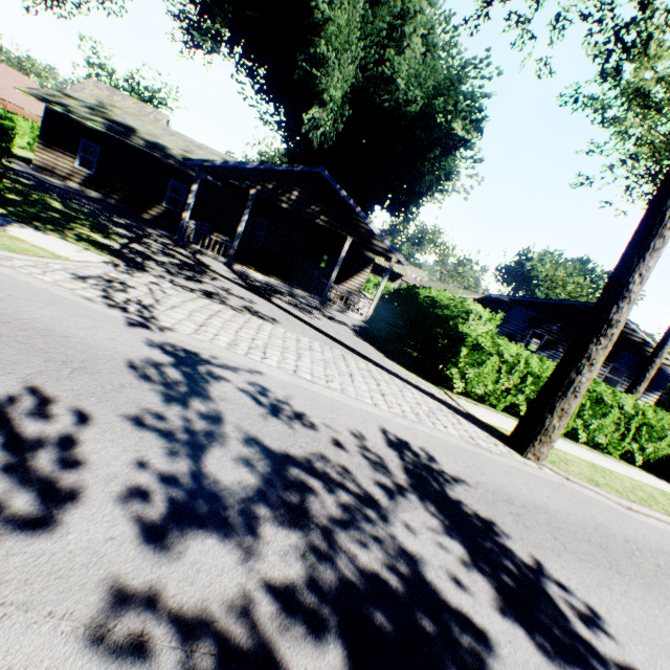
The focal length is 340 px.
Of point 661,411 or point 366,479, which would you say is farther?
point 661,411

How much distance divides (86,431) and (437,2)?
30708mm

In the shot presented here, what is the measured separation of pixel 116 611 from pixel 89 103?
89.7 ft

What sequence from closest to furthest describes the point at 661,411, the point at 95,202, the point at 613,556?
the point at 613,556 → the point at 661,411 → the point at 95,202

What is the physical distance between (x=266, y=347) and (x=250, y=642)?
5.56 meters

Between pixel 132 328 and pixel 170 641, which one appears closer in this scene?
pixel 170 641

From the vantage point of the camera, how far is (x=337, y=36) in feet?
69.9

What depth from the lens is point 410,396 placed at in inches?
335

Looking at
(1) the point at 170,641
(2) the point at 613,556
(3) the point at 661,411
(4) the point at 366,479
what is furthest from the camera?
(3) the point at 661,411

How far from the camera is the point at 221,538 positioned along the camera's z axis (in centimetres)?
274

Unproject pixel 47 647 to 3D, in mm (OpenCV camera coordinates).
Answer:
(-1501, 1632, 1750)

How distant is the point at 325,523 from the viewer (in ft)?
11.0

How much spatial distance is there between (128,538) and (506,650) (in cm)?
324

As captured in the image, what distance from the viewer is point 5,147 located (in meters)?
8.99

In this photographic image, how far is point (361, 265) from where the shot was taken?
21.9 m

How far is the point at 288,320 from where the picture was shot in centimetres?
1085

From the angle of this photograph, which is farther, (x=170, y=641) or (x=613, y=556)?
(x=613, y=556)

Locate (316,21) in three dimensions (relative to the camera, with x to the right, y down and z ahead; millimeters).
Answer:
(-1101, -18850, 20141)

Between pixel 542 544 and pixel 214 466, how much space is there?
4.61 metres

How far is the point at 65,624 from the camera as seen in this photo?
186 centimetres

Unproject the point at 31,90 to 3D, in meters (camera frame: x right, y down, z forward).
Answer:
(-15.87, -12.80, 17.55)

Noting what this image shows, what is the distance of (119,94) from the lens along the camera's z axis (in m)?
48.3

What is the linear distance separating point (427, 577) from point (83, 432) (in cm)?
357
